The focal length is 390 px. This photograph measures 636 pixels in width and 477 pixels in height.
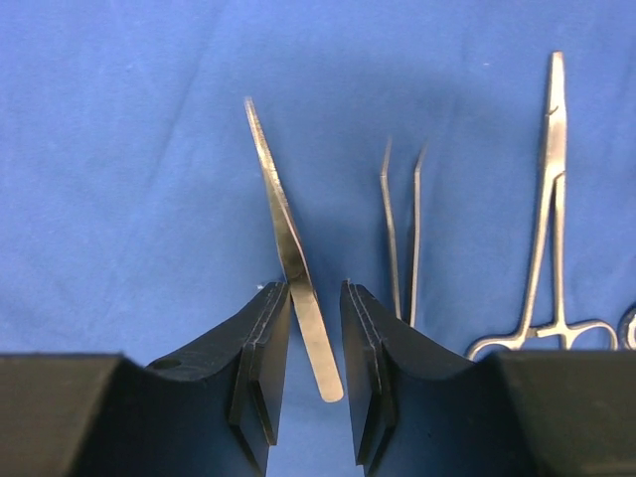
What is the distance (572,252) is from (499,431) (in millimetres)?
159

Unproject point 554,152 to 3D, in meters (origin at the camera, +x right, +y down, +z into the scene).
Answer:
(0.089, -0.032, 0.145)

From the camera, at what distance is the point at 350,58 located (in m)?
0.130

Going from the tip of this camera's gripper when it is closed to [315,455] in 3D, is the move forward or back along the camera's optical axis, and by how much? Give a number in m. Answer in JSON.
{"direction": "forward", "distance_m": 0.033}

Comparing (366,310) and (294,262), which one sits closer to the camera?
(366,310)

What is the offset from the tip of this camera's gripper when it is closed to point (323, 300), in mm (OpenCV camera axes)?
(6, 7, 8)

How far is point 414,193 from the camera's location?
0.146 metres

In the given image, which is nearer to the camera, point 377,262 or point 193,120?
point 193,120

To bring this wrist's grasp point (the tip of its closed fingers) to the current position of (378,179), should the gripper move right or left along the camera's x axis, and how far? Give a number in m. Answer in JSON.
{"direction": "right", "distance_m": 0.026}

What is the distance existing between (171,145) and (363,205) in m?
0.071

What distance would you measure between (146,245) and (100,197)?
0.91 inches

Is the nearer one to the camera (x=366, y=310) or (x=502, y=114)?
(x=366, y=310)

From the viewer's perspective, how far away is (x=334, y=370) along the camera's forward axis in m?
0.167

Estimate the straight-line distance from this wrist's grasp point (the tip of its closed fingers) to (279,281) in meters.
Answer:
0.012

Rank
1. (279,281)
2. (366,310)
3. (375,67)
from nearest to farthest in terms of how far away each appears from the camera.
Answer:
(366,310)
(375,67)
(279,281)

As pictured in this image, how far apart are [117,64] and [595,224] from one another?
187mm

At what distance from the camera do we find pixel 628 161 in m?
0.149

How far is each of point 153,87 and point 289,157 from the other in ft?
0.164

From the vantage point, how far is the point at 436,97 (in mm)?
136

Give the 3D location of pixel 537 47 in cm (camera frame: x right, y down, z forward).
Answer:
(7.6, -6.6, 13.3)

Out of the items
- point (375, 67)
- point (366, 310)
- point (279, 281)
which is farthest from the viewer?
point (279, 281)

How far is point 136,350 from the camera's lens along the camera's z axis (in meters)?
0.158

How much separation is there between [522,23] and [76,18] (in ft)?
0.474

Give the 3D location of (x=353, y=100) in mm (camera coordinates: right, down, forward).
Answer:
(13, -47, 134)

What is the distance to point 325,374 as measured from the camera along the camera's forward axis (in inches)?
6.59

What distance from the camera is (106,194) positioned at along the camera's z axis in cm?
13.7

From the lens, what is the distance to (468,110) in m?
0.138
